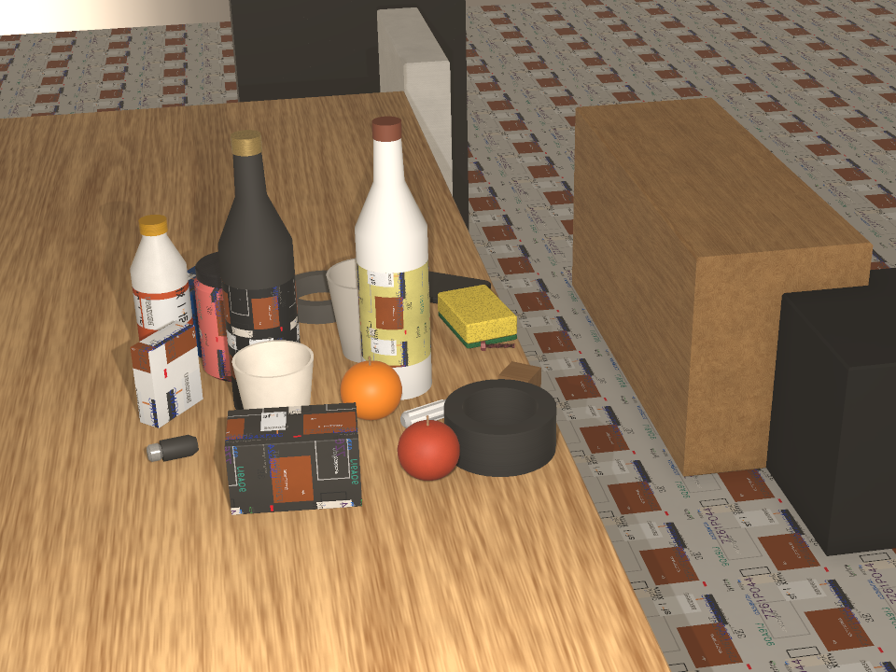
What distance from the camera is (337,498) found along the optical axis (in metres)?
1.354

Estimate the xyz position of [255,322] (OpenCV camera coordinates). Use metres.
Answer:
(-0.197, -0.014, 1.462)

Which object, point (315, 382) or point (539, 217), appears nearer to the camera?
point (315, 382)

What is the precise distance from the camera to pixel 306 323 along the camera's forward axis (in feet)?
5.625

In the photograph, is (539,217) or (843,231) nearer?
(843,231)

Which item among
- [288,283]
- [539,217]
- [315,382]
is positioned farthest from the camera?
[539,217]

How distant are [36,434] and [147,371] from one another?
140mm

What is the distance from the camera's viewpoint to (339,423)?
1352 mm

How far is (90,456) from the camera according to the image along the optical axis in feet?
4.763

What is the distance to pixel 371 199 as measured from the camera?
1466 mm

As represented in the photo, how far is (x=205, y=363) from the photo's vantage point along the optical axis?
1.590 meters

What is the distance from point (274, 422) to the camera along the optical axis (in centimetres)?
135.6

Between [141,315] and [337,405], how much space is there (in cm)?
30.3

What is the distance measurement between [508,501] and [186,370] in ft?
1.272

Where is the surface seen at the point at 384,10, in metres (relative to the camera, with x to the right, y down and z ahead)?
(-0.142, -0.722, 3.177)

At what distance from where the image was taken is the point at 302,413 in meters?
1.369

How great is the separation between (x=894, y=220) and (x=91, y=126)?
90.27 inches

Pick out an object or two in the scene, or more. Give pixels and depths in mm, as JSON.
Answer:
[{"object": "plug", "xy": [173, 448], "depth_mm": 1431}]
